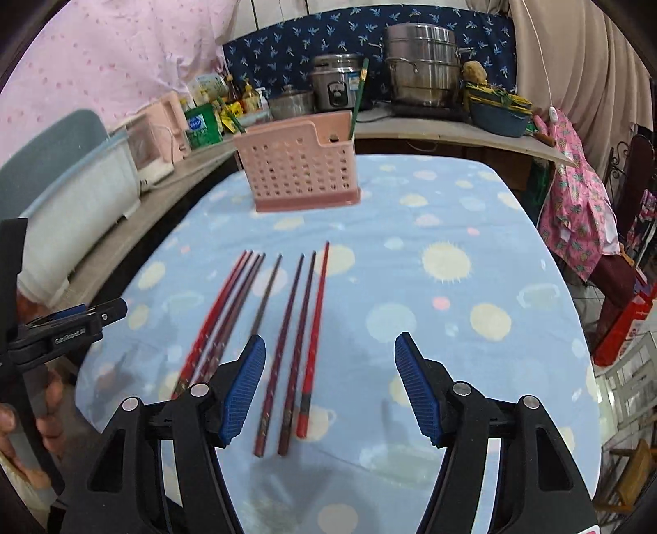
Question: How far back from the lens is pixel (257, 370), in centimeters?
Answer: About 10.4 cm from the camera.

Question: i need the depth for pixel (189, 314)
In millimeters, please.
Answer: 287 mm.

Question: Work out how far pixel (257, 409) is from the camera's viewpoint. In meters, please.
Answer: Somewhere near 0.197 m.

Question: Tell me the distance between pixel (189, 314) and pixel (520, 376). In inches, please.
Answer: Around 14.7 in.

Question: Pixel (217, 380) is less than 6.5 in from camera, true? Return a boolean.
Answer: True

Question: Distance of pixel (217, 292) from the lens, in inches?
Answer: The camera is 12.1 in from pixel (217, 292).

